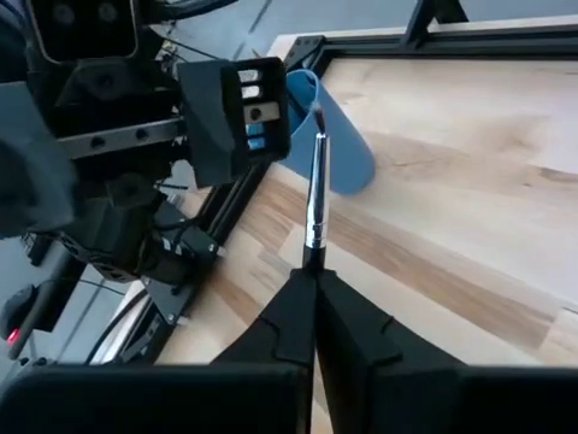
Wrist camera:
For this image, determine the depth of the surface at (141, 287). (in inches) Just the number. 25.5
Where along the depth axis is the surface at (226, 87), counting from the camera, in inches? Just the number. 7.4
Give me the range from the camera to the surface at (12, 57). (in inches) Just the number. 8.4
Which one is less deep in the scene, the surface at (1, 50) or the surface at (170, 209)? surface at (1, 50)
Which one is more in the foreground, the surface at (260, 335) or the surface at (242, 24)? surface at (260, 335)
